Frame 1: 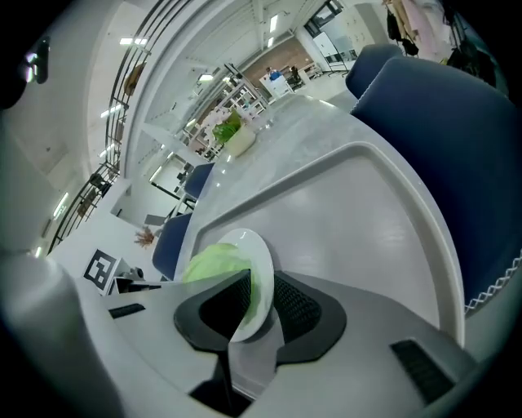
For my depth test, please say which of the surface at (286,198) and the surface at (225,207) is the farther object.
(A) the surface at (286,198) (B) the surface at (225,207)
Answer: (B)
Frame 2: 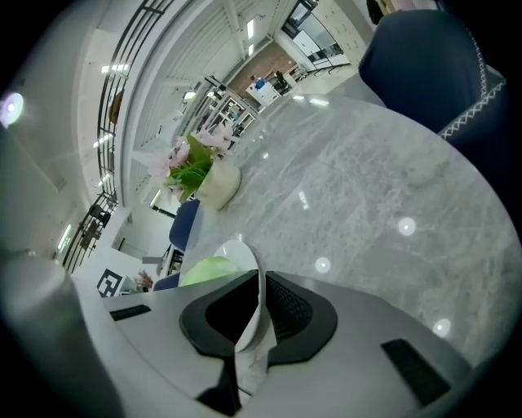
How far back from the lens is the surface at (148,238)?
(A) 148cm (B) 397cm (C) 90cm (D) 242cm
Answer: (B)
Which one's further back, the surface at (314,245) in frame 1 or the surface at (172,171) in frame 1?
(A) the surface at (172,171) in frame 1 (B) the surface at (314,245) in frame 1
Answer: (A)
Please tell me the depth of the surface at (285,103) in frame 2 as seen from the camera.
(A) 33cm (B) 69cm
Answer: (A)
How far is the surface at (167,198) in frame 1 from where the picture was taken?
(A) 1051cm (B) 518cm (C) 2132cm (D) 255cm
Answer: (B)
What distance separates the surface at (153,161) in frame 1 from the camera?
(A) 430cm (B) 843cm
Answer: (A)
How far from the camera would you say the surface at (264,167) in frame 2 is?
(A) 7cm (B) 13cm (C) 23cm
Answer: (C)
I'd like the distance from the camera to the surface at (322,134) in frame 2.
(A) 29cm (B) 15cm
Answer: (B)
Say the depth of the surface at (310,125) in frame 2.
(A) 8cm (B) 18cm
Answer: (B)
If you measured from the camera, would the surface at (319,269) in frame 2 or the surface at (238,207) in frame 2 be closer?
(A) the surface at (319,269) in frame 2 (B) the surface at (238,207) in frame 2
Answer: (A)
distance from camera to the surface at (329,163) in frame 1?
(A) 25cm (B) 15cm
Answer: (B)
